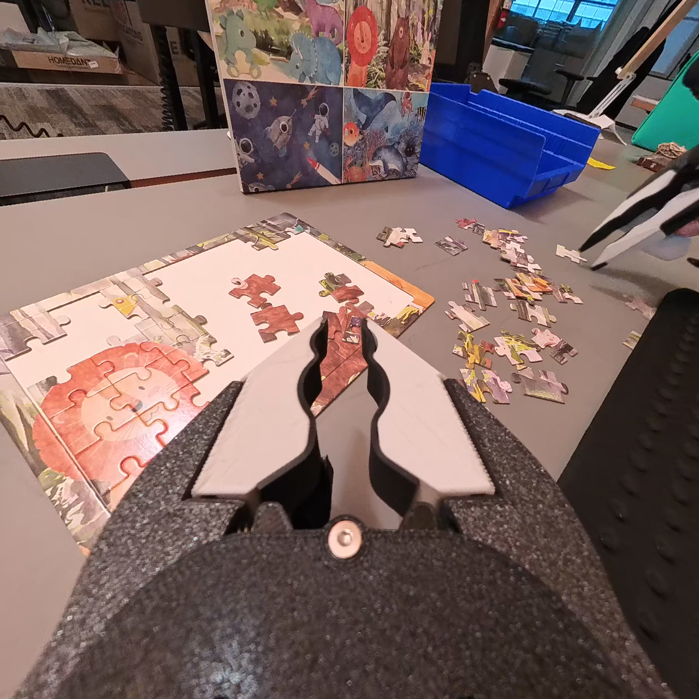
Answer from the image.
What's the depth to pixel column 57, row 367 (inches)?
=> From where the picture was taken, pixel column 57, row 367 is about 7.5 in away.
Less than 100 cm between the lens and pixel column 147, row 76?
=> no
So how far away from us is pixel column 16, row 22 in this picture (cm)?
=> Measured from the camera, pixel column 16, row 22 is 246.1 cm away.
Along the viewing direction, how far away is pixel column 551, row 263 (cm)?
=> Pixel column 551, row 263 appears at a camera distance of 38.3 cm.
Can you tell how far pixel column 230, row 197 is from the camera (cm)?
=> From where the picture was taken, pixel column 230, row 197 is about 37.0 cm away.
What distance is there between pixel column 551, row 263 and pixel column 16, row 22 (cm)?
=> distance from pixel column 551, row 263 to pixel column 16, row 22 is roughly 454.2 cm
